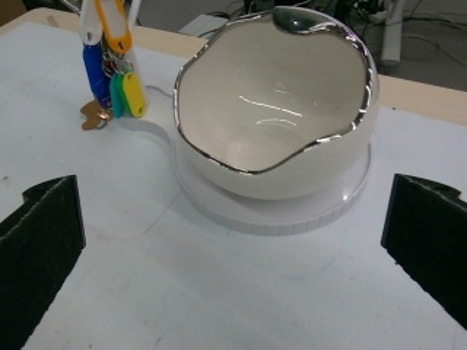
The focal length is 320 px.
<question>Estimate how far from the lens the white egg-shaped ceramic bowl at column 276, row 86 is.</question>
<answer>0.26 m</answer>
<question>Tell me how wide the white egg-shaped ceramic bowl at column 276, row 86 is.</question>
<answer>0.12 m</answer>
